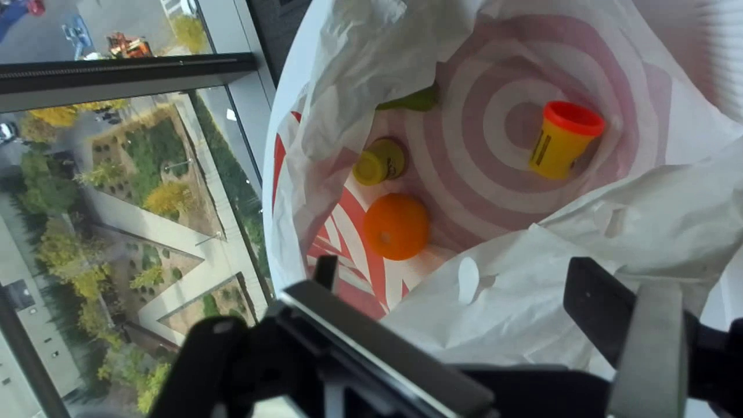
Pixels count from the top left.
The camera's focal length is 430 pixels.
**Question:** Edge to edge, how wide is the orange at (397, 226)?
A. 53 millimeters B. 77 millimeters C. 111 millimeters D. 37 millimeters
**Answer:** B

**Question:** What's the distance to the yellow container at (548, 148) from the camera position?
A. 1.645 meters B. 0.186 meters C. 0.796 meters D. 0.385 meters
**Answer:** D

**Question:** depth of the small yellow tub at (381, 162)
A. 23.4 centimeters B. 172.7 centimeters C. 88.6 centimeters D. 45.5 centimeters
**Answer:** D

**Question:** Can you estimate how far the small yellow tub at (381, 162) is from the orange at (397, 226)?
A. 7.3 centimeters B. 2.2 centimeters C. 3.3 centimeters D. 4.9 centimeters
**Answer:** A

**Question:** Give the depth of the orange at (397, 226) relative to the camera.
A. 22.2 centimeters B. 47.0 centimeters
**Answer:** B

